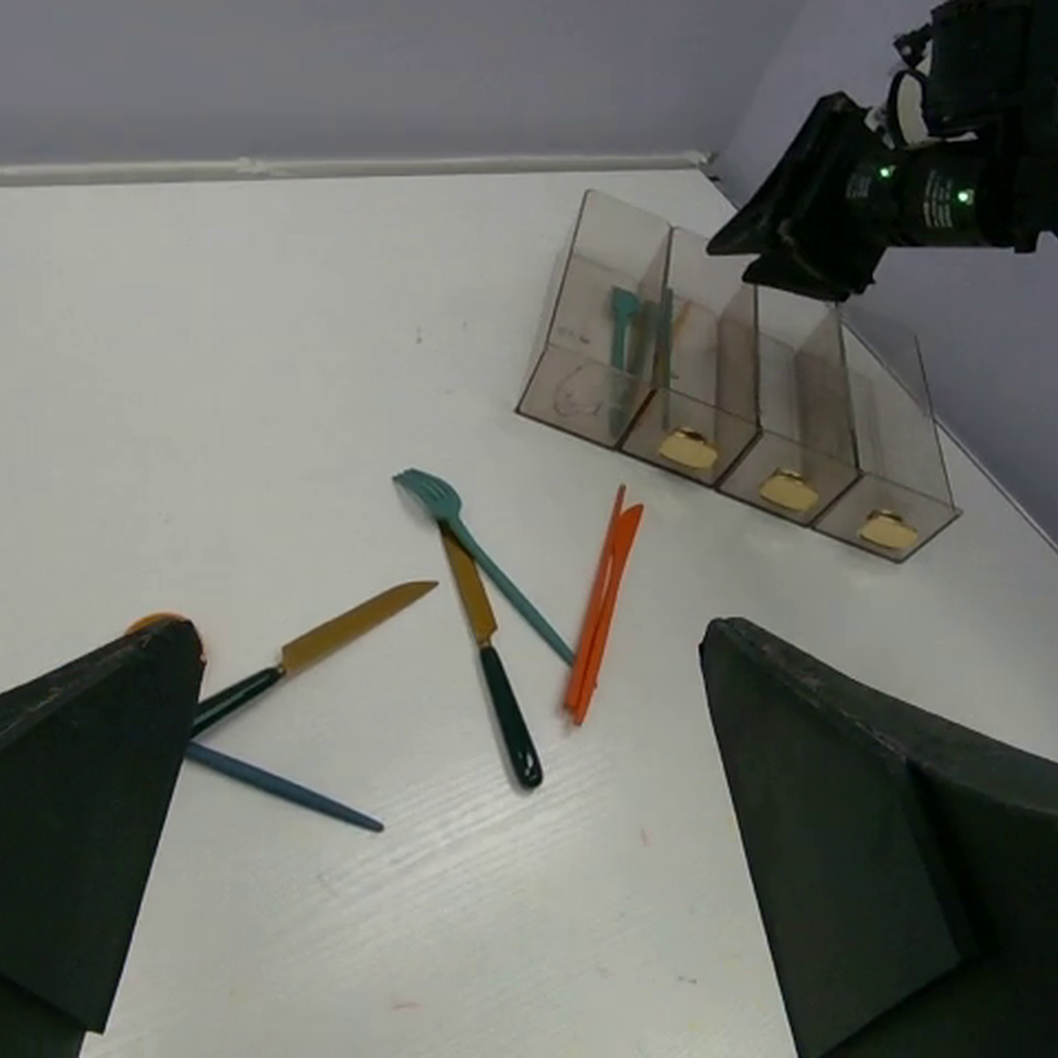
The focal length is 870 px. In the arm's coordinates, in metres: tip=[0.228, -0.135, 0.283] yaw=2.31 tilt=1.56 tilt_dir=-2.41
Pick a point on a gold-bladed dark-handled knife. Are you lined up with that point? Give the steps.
Gold-bladed dark-handled knife: pixel (523, 754)
Spot straight below the gripper: (270, 976)
Error right in the image ≈ 0.112 m
Error up in the image ≈ 0.110 m
Image right, in the arm's axes = (cos(yaw), sin(yaw)) = (cos(2.31), sin(2.31)) = (-0.674, 0.739)
Image up, in the arm's axes = (-sin(yaw), cos(yaw)) = (-0.739, -0.674)
Move = error right × image right + error up × image up = 0.112 × (-0.674, 0.739) + 0.110 × (-0.739, -0.674) = (-0.157, 0.009) m
Target = tip + move = (0.228, -0.135) + (-0.157, 0.009) = (0.071, -0.126) m
Distance to move = √((-0.157)² + 0.009²) = 0.157 m
Lined up (within 0.02 m)? 0.157 ≥ 0.02, so no
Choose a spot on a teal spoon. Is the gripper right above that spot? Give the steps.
Teal spoon: pixel (435, 494)
Spot straight below the gripper: (270, 976)
Error right in the image ≈ 0.059 m
Error up in the image ≈ 0.268 m
Image right, in the arm's axes = (cos(yaw), sin(yaw)) = (cos(2.31), sin(2.31)) = (-0.674, 0.739)
Image up, in the arm's axes = (-sin(yaw), cos(yaw)) = (-0.739, -0.674)
Move = error right × image right + error up × image up = 0.059 × (-0.674, 0.739) + 0.268 × (-0.739, -0.674) = (-0.238, -0.137) m
Target = tip + move = (0.228, -0.135) + (-0.238, -0.137) = (-0.010, -0.272) m
Distance to move = √((-0.238)² + (-0.137)²) = 0.275 m
Lined up (within 0.02 m)? 0.275 ≥ 0.02, so no
